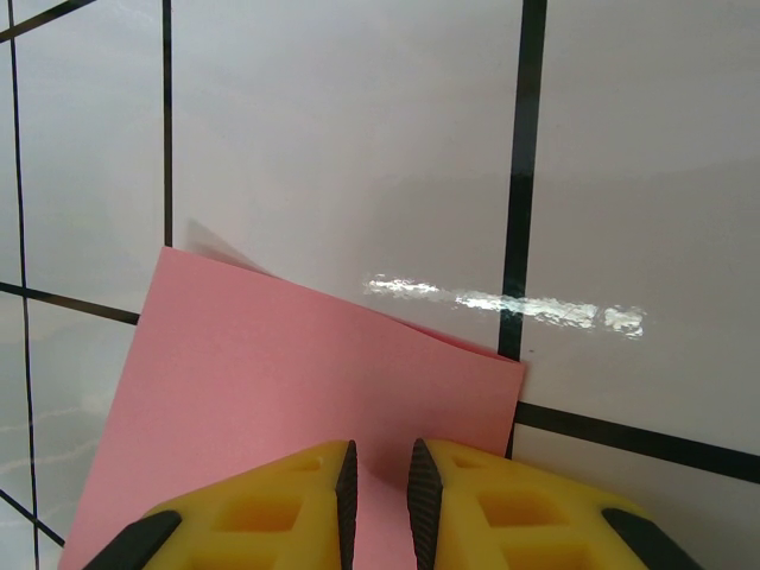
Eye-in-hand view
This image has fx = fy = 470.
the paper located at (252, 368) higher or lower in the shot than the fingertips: higher
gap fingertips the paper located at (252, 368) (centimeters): 4.2
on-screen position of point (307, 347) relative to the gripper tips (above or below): above
